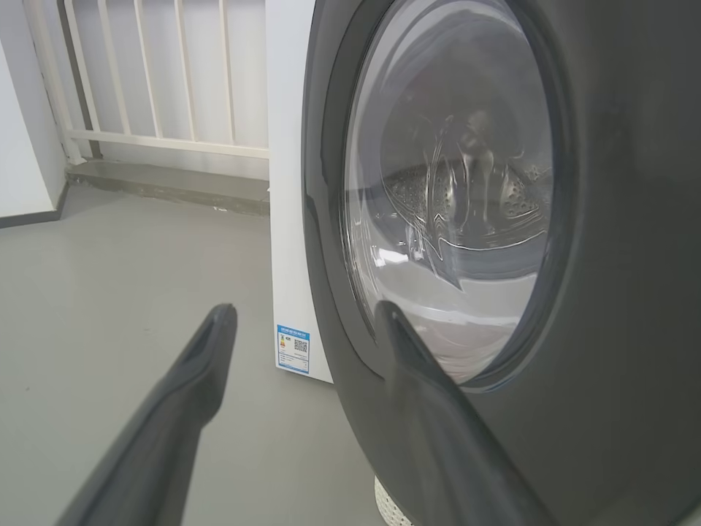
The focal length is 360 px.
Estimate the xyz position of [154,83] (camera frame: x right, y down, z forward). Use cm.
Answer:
(-75.0, -69.4, 129.5)

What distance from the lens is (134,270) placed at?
90.8 centimetres

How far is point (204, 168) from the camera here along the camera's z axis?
57.61 inches

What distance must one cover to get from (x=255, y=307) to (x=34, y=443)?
1.630ft

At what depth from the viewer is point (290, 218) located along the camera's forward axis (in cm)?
55.5

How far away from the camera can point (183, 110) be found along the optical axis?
1.334 metres

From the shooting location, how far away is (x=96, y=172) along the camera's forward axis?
1.354 meters

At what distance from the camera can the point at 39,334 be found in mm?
670

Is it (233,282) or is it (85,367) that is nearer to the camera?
(85,367)

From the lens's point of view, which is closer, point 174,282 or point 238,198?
point 174,282

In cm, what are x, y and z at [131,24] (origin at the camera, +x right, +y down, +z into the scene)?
(-78.7, -87.1, 120.3)

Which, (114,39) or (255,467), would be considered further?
(114,39)

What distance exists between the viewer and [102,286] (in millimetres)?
830

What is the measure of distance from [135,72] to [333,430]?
4.810 ft

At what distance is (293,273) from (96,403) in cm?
42.8

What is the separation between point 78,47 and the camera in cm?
125.2

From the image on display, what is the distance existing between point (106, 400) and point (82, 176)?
3.820ft

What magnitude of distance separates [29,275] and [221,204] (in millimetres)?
650

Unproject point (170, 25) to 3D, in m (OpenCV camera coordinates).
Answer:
(-0.629, -0.841, 1.190)

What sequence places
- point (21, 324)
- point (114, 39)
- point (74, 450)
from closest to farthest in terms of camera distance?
1. point (74, 450)
2. point (21, 324)
3. point (114, 39)

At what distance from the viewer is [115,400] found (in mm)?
581

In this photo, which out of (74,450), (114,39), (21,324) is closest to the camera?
(74,450)

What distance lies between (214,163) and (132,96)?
1.329ft
